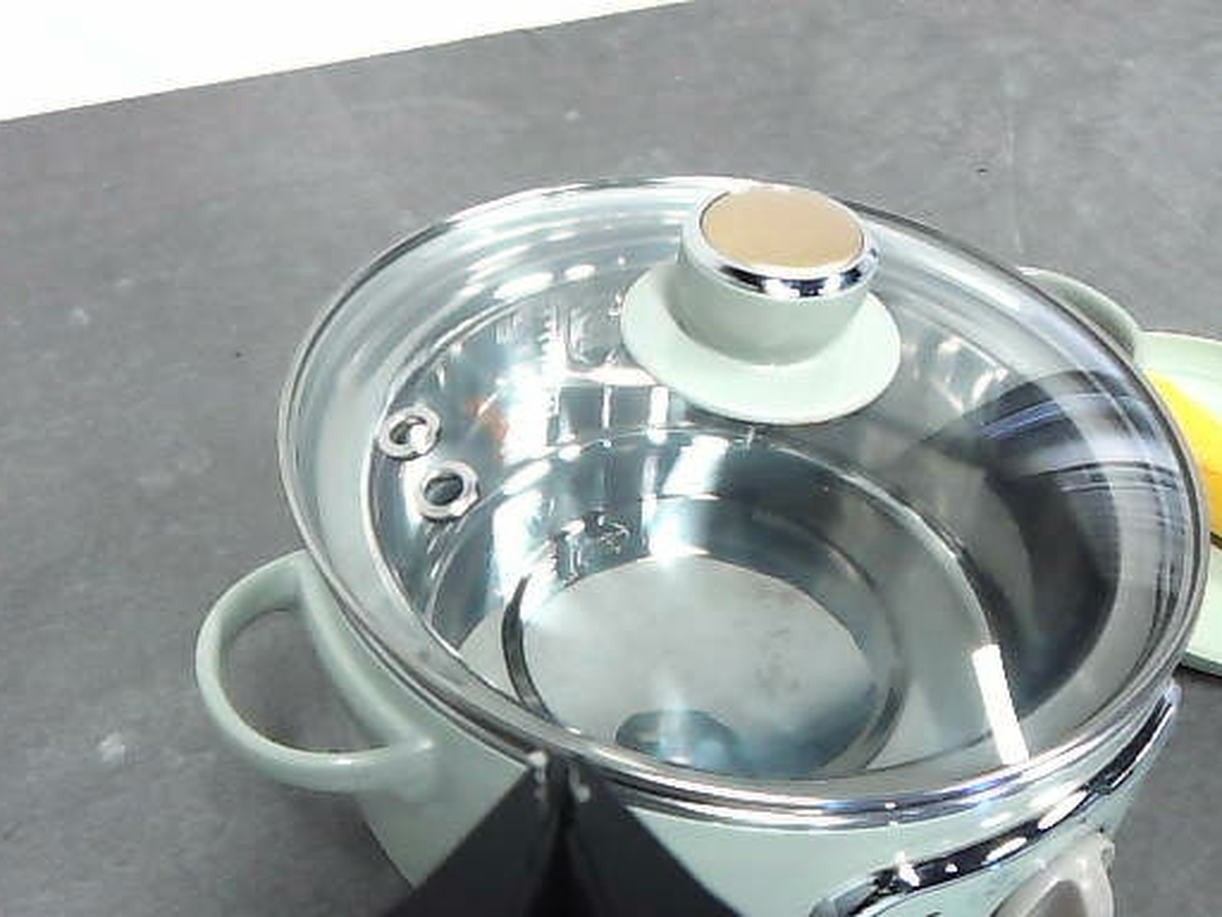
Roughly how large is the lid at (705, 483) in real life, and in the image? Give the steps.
Actual size ≈ 23.1 cm
Edges: (299, 365), (1188, 624)
Size in pixels = √((1188 - 299)² + (624 - 365)²) = 926 px
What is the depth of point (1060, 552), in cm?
30.0
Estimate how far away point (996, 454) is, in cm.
32.7
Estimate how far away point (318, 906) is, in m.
0.353
